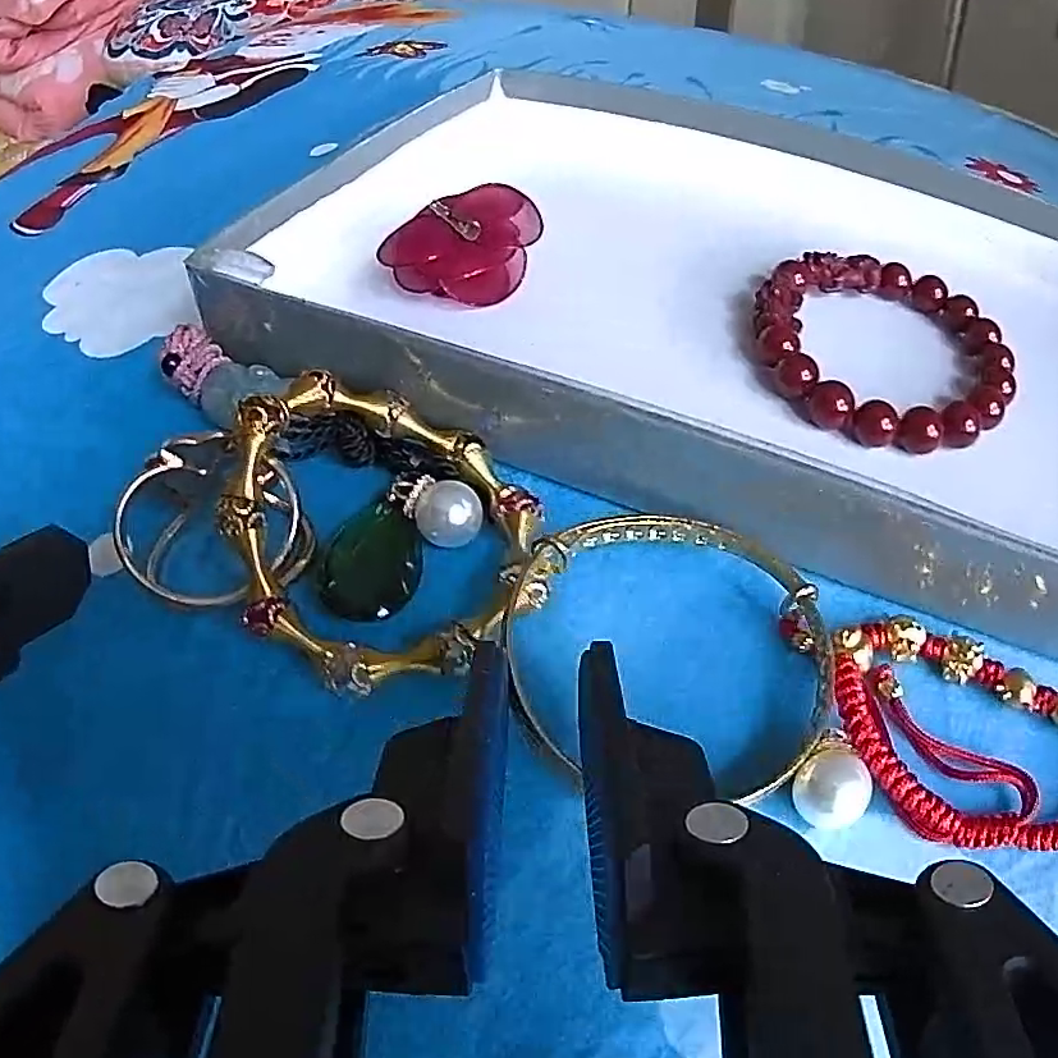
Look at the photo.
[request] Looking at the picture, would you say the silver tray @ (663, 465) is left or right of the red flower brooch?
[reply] right
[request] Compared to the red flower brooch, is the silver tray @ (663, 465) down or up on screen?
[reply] down
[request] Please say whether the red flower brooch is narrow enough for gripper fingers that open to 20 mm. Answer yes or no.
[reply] No.
